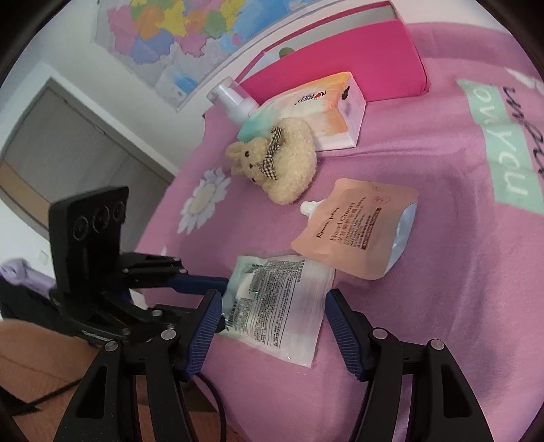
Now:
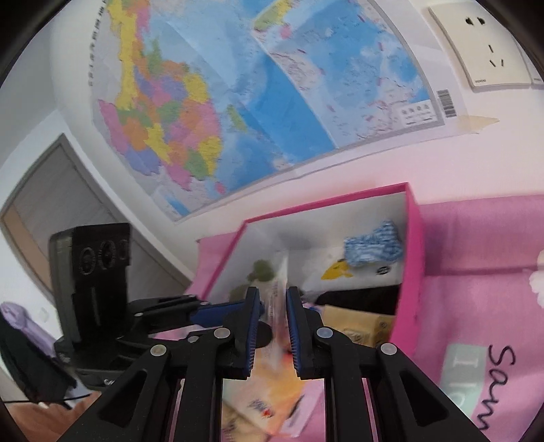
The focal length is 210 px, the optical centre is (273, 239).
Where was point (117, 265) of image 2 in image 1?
moved
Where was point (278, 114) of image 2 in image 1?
out of view
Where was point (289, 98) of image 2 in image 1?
out of view
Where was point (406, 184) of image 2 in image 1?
[390, 2]
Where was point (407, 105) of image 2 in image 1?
out of view
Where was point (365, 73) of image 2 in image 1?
out of view
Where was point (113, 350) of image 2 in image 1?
on the gripper
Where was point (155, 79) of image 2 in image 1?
out of view
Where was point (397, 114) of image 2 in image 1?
out of view
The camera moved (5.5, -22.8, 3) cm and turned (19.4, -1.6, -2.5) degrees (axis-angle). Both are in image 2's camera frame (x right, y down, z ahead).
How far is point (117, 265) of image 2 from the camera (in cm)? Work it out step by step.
Match in image 1: it moved, so can't triangulate
Depth by eye ~ 12.8 cm
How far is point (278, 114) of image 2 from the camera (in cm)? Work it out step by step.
Match in image 1: out of view, so can't triangulate
Depth by eye ~ 22.3 cm
